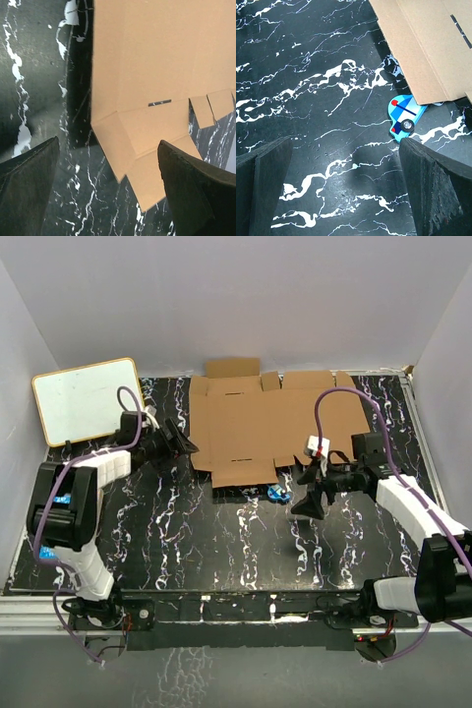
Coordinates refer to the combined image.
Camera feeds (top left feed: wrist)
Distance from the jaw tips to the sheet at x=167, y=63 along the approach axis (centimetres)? approximately 15.1 centimetres
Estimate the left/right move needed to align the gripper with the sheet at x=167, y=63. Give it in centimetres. right by 8.1 centimetres
